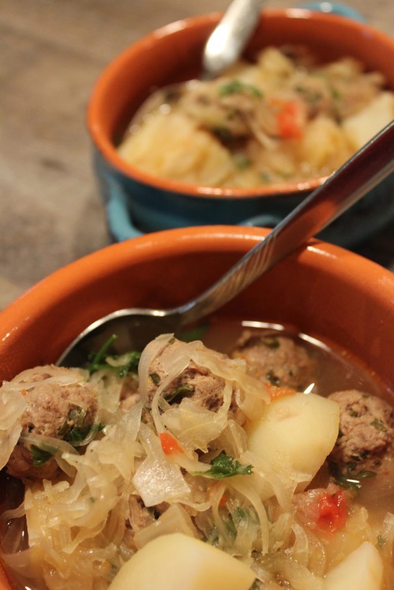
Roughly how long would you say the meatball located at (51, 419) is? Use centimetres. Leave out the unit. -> 3.3
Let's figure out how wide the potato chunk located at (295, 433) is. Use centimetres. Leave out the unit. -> 2.6
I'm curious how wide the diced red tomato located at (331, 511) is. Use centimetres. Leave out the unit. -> 1.1
